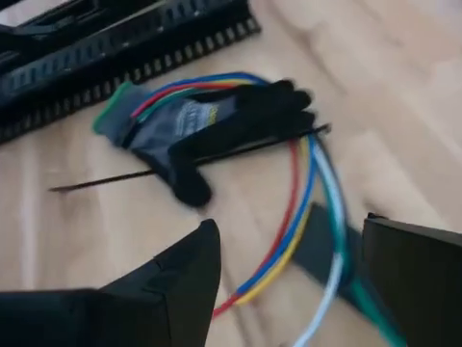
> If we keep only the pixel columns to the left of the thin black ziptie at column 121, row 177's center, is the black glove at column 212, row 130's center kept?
no
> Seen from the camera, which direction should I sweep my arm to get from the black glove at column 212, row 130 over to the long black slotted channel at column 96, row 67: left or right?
left
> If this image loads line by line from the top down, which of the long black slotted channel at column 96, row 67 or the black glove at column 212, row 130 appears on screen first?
the long black slotted channel
